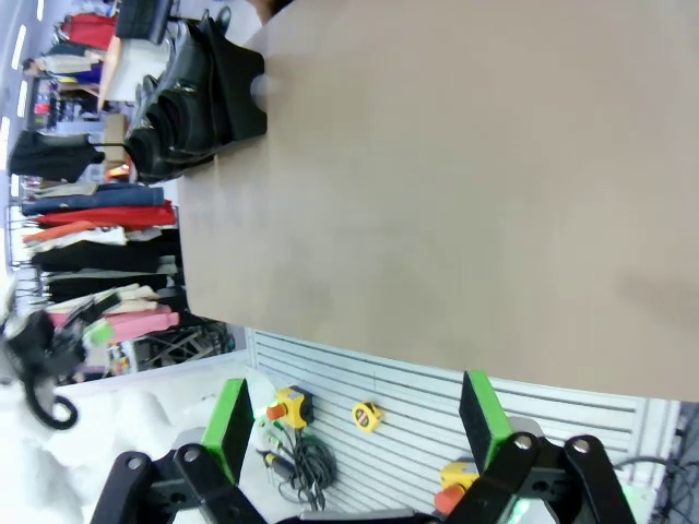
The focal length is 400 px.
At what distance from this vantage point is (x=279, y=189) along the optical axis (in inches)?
26.13

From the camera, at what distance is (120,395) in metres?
1.61

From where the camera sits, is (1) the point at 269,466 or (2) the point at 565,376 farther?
(1) the point at 269,466

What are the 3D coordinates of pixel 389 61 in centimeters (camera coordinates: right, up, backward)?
(4.8, 26.5, -45.3)

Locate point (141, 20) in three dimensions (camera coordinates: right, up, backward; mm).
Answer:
(-1639, 1952, -2334)

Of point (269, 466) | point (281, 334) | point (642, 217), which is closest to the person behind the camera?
point (642, 217)

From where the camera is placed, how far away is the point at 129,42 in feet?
8.24

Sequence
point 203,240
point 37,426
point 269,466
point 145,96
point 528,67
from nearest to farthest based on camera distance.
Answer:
1. point 528,67
2. point 37,426
3. point 145,96
4. point 203,240
5. point 269,466

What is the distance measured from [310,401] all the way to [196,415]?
29.1 centimetres

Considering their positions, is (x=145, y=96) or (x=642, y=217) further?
(x=145, y=96)

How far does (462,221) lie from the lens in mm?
412

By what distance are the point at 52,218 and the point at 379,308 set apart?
1696 mm

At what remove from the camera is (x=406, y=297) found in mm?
481

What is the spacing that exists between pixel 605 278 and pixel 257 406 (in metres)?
0.88

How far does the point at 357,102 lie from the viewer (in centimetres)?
50.3

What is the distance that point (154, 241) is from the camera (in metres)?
1.84

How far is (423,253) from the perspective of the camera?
0.46m

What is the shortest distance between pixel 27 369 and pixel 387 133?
568 mm

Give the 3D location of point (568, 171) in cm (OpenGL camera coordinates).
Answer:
(19.9, 9.0, -31.8)

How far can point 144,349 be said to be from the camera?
3239 millimetres

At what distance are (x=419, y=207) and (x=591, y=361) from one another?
0.830 ft

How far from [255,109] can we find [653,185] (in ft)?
2.03

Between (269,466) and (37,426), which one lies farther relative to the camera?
(269,466)
